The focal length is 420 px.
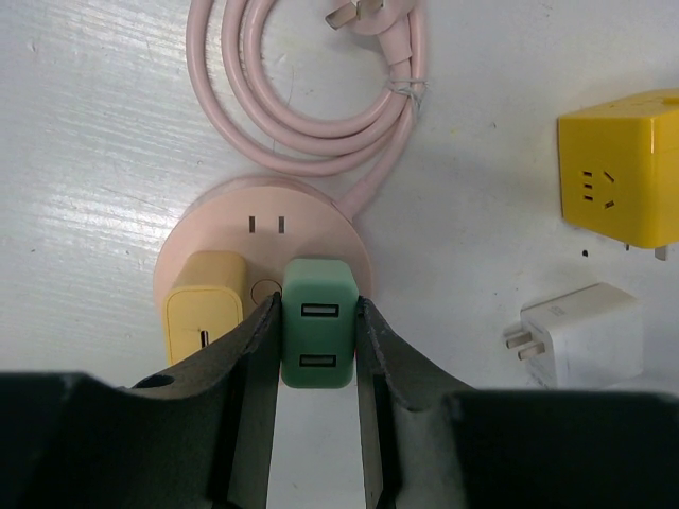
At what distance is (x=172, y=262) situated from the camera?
0.182 meters

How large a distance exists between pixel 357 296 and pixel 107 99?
142mm

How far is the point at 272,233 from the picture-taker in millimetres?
183

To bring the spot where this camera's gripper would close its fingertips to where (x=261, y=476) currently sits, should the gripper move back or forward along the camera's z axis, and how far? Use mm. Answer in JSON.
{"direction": "back", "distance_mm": 49}

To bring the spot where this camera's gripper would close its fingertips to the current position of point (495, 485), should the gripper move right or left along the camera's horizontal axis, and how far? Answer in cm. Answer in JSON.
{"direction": "right", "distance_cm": 1.7}

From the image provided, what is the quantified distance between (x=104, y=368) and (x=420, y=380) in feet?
0.670

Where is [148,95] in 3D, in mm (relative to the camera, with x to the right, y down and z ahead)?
(-85, -72, 183)

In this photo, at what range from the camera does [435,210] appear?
0.222m

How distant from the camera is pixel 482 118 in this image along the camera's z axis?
0.210 meters

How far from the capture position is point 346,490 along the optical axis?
27.4 cm

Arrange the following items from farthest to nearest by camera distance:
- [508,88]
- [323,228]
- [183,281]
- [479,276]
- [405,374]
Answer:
[479,276]
[508,88]
[323,228]
[183,281]
[405,374]

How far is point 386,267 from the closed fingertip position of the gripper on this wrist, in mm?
86

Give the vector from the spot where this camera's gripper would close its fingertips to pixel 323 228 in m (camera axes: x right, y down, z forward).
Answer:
(-0.001, -0.030, 0.037)

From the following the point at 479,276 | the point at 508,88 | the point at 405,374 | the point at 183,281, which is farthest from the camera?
the point at 479,276

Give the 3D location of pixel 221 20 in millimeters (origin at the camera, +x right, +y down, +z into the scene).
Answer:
(-51, -103, 179)

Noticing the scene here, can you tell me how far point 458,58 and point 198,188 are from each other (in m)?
0.140

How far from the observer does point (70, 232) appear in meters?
0.196

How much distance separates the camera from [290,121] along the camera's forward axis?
0.192m

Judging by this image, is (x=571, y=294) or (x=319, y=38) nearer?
(x=319, y=38)

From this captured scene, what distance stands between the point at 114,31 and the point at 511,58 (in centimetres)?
18.3

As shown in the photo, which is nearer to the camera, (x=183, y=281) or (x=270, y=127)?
(x=183, y=281)

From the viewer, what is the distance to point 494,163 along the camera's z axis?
219mm

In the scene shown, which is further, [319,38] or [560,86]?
[560,86]

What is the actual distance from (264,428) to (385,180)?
0.145 meters

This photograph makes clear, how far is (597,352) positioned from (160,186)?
0.249 metres

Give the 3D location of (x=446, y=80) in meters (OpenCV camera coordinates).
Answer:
(0.053, -0.087, 0.202)

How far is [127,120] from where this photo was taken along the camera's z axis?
185 mm
